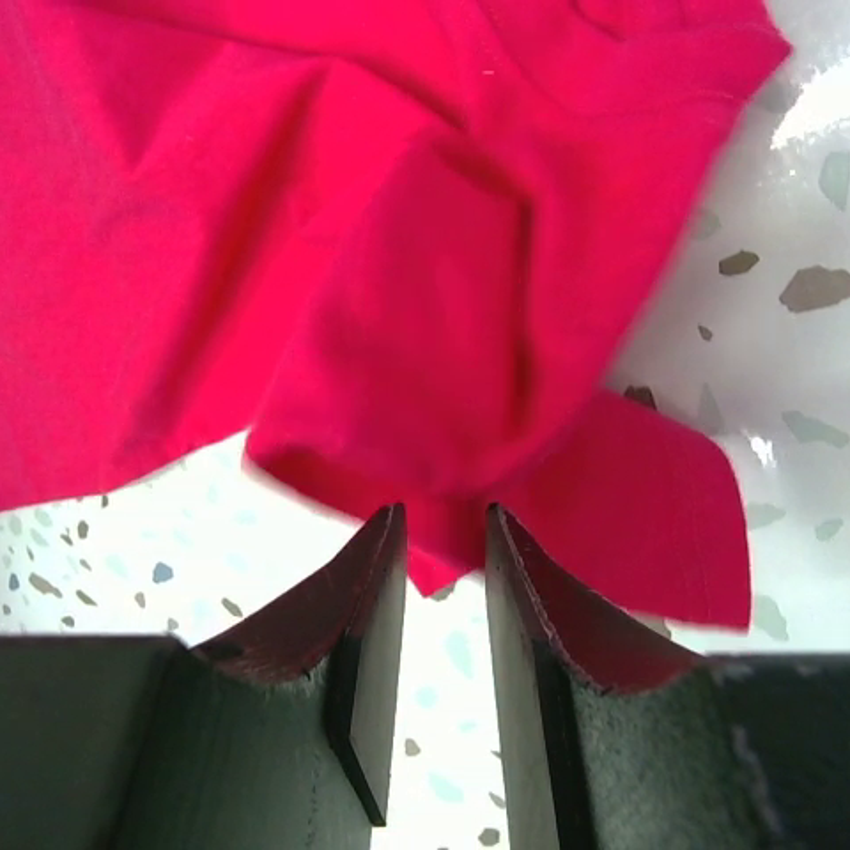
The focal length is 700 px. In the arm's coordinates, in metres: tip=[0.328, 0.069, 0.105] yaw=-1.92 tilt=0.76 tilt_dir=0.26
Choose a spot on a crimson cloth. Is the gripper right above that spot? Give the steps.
Crimson cloth: at (280, 225)
Going straight down, the gripper lands at: (499, 479)
Gap right in the image ~ -0.115 m
Gap up in the image ~ 0.062 m
Image right, in the arm's axes = (cos(yaw), sin(yaw)) = (cos(-1.92), sin(-1.92)) = (-0.342, -0.940)
Image up, in the arm's axes = (-sin(yaw), cos(yaw)) = (0.940, -0.342)
Move = gap right * image right + gap up * image up = -0.115 * (-0.342, -0.940) + 0.062 * (0.940, -0.342) = (0.098, 0.087) m
Target = tip + move = (0.328, 0.069) + (0.098, 0.087) = (0.426, 0.156) m
Length of the move = sqrt(0.098**2 + 0.087**2) = 0.131 m
Lined up (within 0.02 m)? 0.131 >= 0.02, so no
